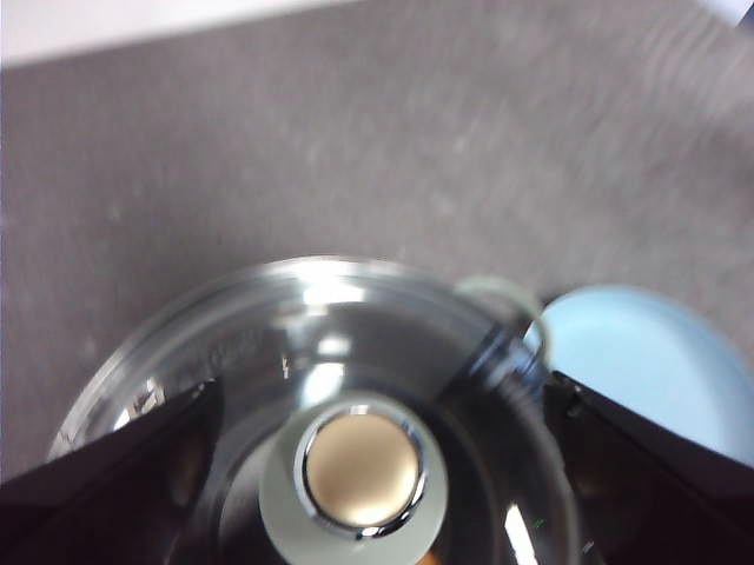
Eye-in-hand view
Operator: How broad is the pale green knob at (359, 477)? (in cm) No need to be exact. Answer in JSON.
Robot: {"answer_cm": 4}
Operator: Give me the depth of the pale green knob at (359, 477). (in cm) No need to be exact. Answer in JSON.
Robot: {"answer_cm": 18}
